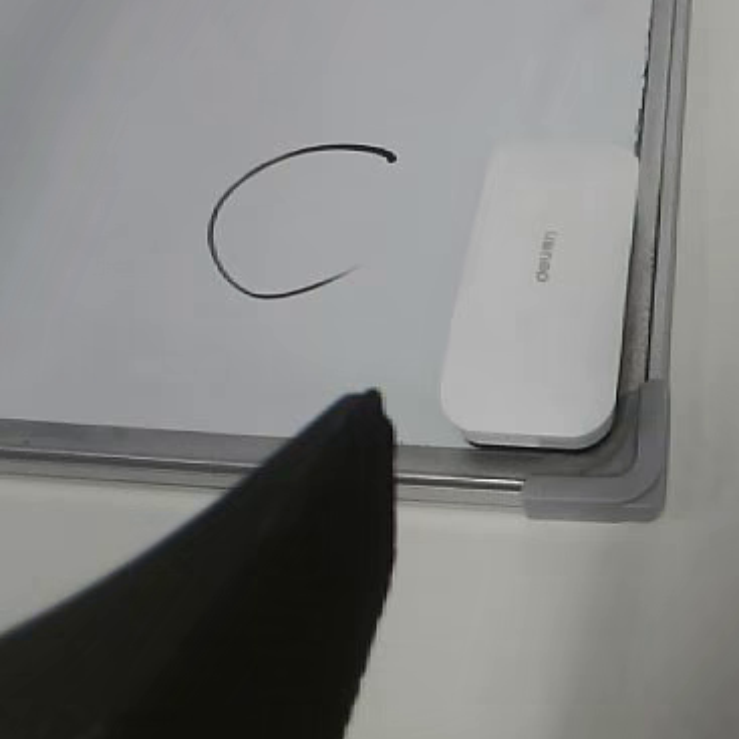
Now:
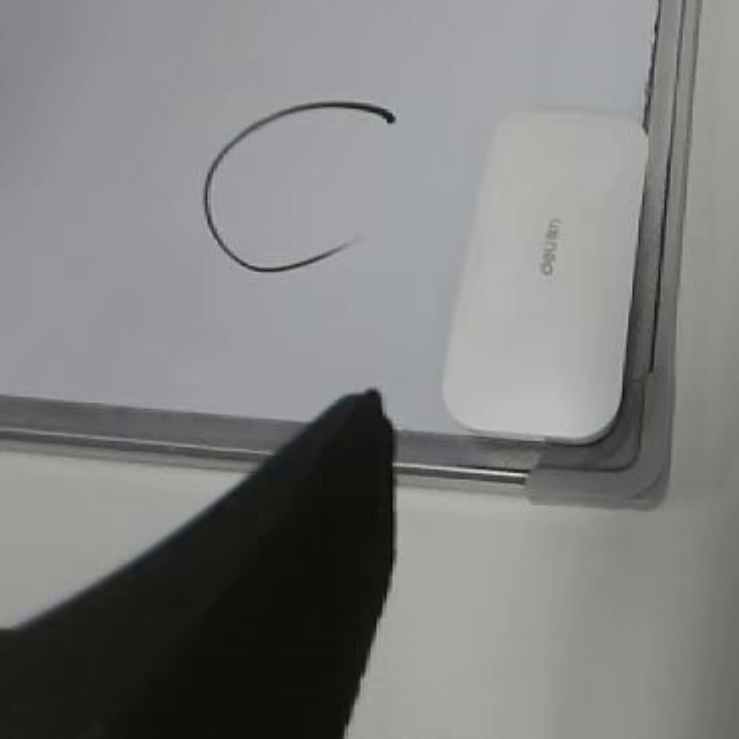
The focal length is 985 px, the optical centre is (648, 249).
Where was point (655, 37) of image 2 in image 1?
[644, 81]
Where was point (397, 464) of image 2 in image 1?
[396, 471]
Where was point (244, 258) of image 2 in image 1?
[247, 287]
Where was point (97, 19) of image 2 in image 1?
[112, 77]
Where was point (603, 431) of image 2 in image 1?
[599, 433]
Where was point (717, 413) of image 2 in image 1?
[714, 424]
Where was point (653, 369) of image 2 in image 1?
[649, 380]
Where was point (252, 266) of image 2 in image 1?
[254, 294]
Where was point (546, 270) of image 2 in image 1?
[542, 278]
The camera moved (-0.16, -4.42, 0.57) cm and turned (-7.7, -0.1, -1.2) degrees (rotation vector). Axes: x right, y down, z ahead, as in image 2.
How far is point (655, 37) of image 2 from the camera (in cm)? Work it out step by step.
Match in image 1: (644, 81)
Lens distortion: small
With the camera's turn undone = (644, 81) rotated by (7.7, 0.1, 1.2) degrees = (651, -59)
Disparity in y = -59 − 37 = -96 px
Pixels from centre = -59 − 249 = -308 px
Depth = (focal length × move down − pixels from centre × move ahead) / disparity = (985 × (-4.42) − (-308) × 0.57) / (-96) = (-4353.7 − (-175.56)) / (-96) = -4178.14 / (-96) = 43.5 cm
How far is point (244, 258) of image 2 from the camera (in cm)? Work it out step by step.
Match in image 1: (247, 287)
Lens distortion: small
With the camera's turn undone = (247, 287) rotated by (7.7, 0.1, 1.2) degrees = (248, 146)
Disparity in y = 146 − 258 = -112 px
Pixels from centre = 146 − 249 = -103 px
Depth = (focal length × move down − pixels from centre × move ahead) / disparity = (985 × (-4.42) − (-103) × 0.57) / (-112) = (-4353.7 − (-58.71)) / (-112) = -4294.99 / (-112) = 38.3 cm
